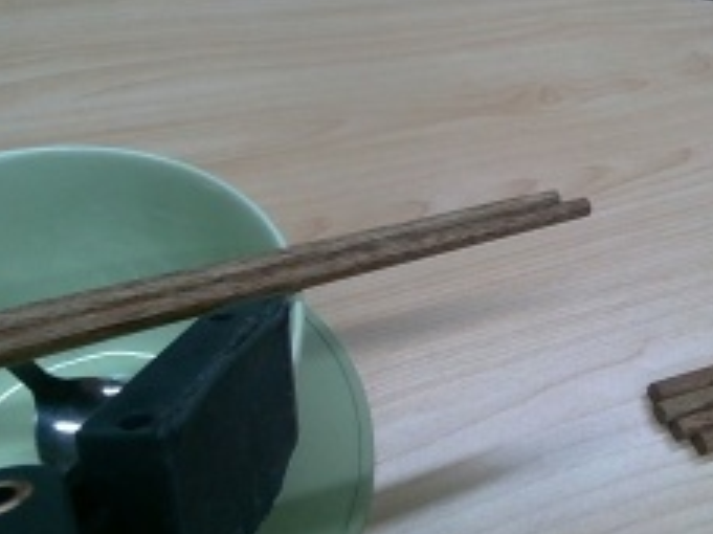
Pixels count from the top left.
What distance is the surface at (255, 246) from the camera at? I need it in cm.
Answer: 17.8 cm
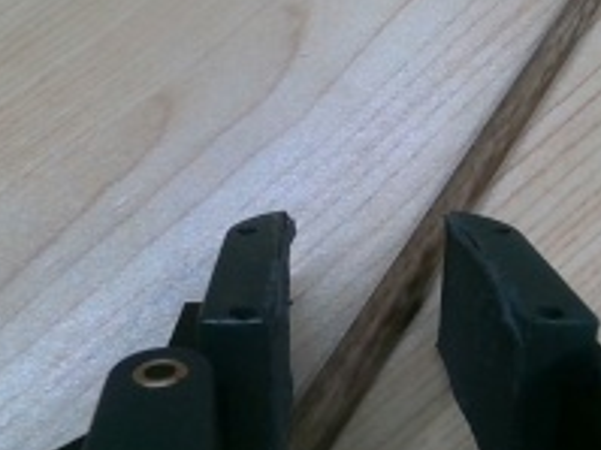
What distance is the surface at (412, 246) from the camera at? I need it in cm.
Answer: 11.6 cm
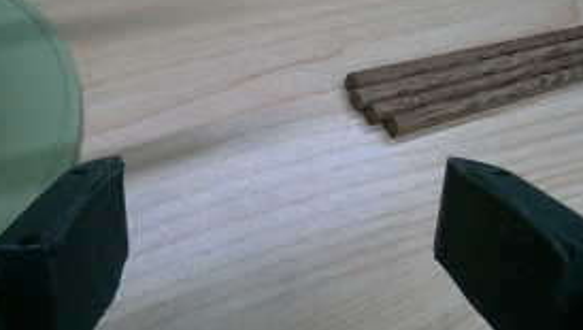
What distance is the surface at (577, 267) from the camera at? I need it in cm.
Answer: 6.8 cm
